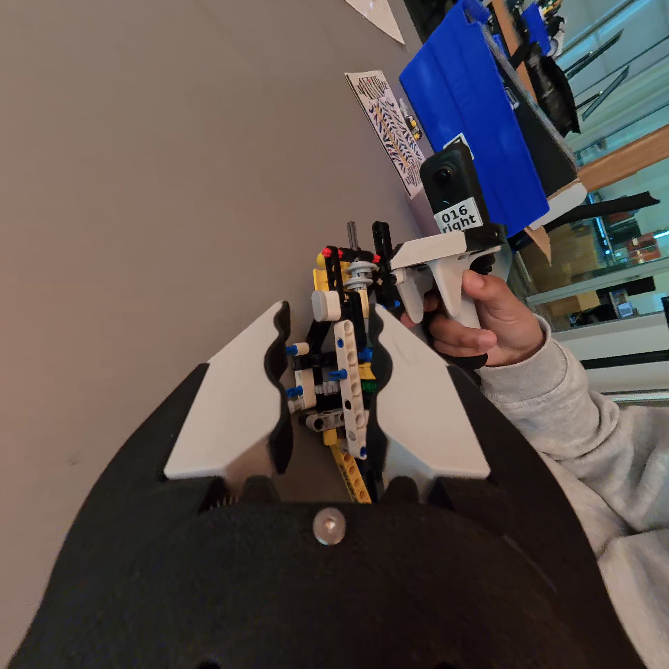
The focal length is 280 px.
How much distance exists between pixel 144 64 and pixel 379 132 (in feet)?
0.802

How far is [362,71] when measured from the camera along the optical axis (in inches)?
12.89

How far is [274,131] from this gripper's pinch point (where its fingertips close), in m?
0.152

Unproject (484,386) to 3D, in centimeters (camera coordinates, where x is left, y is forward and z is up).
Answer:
(-17.4, 32.6, -6.0)

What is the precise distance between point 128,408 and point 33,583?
2.19 inches

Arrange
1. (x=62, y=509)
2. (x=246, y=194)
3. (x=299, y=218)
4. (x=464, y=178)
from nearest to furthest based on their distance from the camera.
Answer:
1. (x=62, y=509)
2. (x=246, y=194)
3. (x=299, y=218)
4. (x=464, y=178)

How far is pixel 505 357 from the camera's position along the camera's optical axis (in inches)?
10.96

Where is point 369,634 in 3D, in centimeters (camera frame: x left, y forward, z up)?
(-0.5, 3.9, -4.2)

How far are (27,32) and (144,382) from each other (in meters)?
0.157

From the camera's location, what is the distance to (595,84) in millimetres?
4530

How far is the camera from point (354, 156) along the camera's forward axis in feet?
0.901

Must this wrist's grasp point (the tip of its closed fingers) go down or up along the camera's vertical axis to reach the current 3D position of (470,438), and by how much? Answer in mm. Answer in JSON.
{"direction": "down", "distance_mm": 40}

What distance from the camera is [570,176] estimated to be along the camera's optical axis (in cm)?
40.1

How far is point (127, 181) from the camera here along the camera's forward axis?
133 millimetres

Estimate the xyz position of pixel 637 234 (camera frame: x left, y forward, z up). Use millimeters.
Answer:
(-4765, 4414, 1575)

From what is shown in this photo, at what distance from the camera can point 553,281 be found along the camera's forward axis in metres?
3.880

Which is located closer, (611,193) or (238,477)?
(238,477)

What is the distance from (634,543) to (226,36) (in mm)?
558

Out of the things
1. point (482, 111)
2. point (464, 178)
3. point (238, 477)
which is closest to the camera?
point (238, 477)

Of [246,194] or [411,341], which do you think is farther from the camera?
[246,194]

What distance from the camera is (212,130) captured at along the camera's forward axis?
0.561 feet

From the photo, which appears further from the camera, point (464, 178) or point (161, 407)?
point (464, 178)

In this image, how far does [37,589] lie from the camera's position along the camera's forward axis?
8.8 centimetres

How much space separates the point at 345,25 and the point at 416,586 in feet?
1.590

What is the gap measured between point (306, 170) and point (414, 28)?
0.527 meters

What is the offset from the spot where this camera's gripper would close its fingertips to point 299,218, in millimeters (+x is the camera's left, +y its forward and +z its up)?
(25, 52, 70)

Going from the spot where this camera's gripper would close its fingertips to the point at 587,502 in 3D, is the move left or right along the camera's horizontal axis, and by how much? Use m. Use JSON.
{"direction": "right", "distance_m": 0.281}
